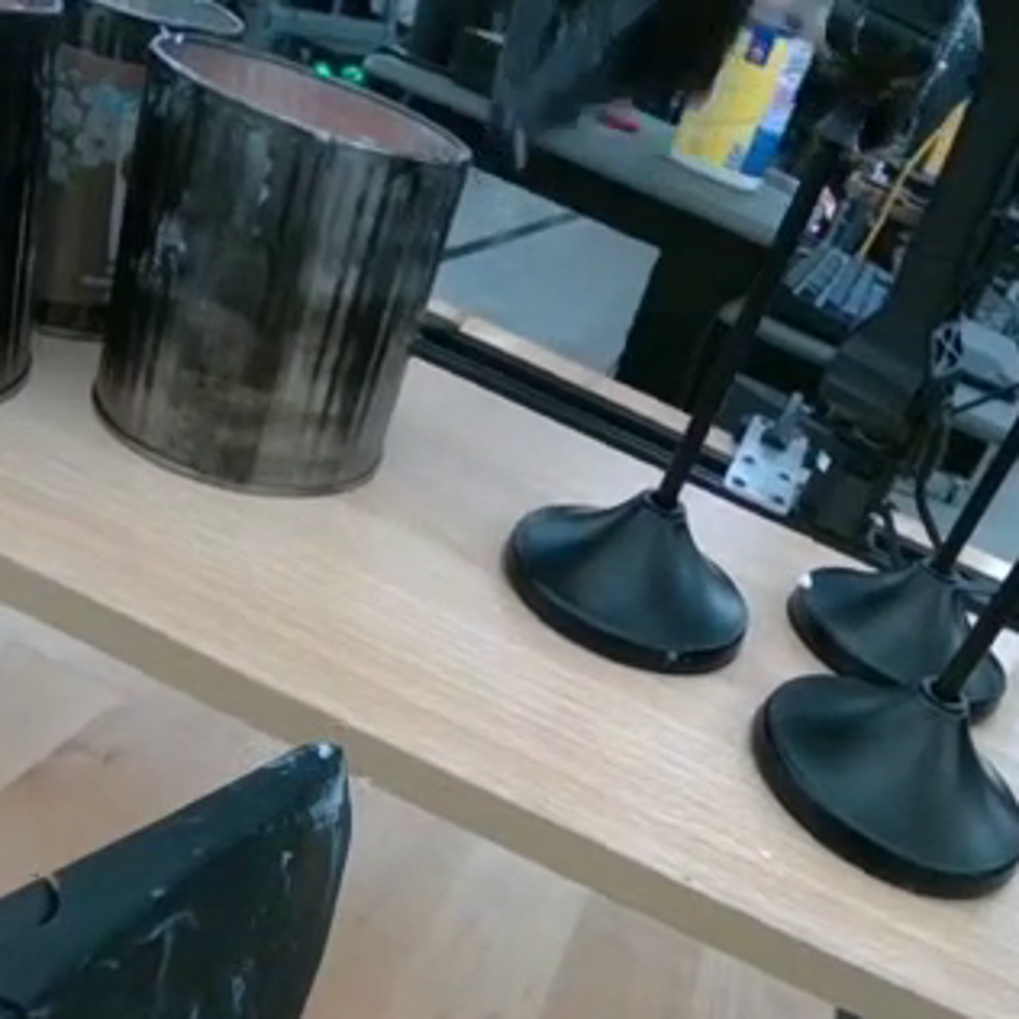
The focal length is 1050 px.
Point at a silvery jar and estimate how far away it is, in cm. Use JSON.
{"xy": [272, 275], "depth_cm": 23.0}
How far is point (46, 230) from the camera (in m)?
0.271
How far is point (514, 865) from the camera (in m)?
0.389
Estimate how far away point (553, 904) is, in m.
0.381
